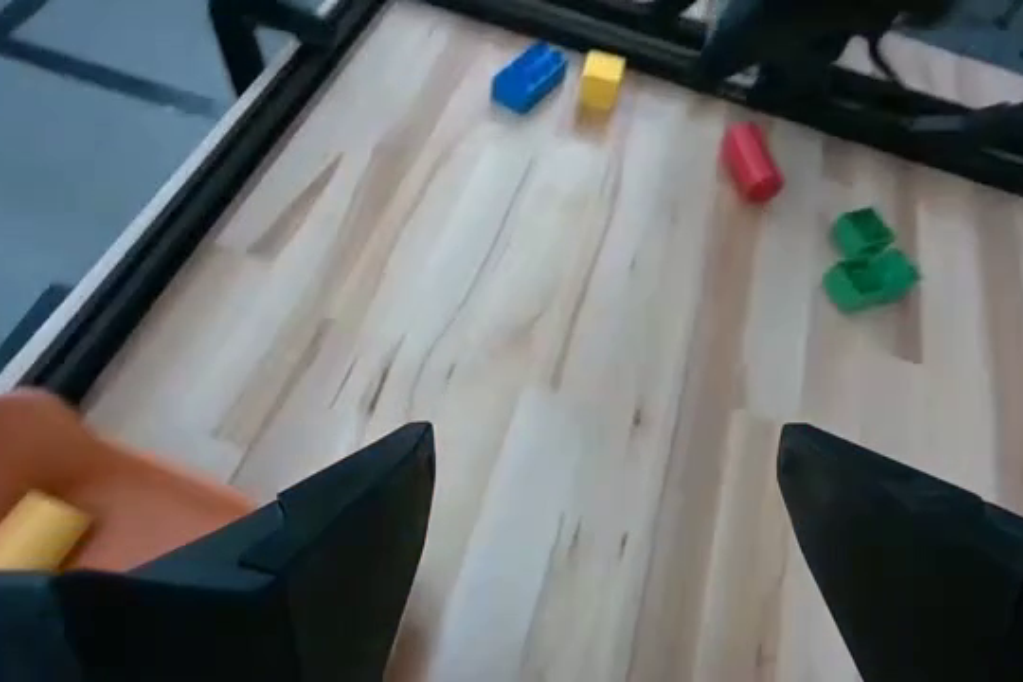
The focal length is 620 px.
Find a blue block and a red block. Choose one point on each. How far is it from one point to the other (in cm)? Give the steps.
Blue block: at (531, 76), depth ≈ 49.1 cm
Red block: at (749, 161), depth ≈ 47.1 cm
Difference across the image ≈ 18.4 cm
Depth difference = 49.1 − 47.1 = 2.0 cm
Distance = √(difference across the image² + depth difference²) = √(18.4² + 2.0²) = 18.5 cm
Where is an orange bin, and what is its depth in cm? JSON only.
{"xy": [21, 446], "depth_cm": 26.6}
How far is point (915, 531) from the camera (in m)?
0.073
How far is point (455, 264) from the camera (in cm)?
41.3
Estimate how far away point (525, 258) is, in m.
0.424
